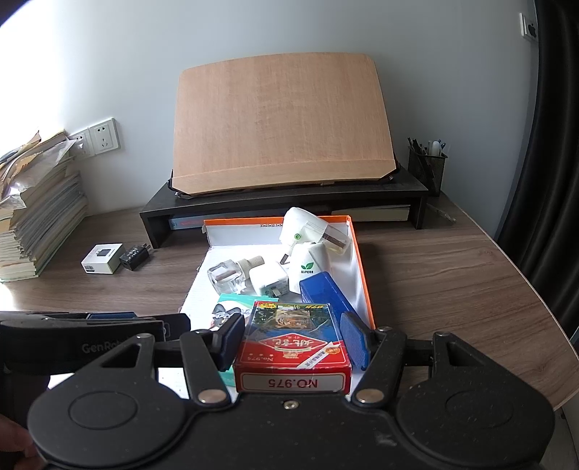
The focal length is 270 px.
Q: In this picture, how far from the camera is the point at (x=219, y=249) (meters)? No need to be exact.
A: About 0.43 m
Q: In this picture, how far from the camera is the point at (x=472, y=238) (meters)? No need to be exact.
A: About 0.41 m
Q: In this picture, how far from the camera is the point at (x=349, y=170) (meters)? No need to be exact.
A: About 0.41 m
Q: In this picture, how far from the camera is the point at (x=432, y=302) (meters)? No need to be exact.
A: About 0.31 m
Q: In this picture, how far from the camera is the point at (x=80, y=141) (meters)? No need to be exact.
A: About 0.50 m
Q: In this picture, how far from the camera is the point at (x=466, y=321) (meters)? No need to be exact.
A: About 0.27 m
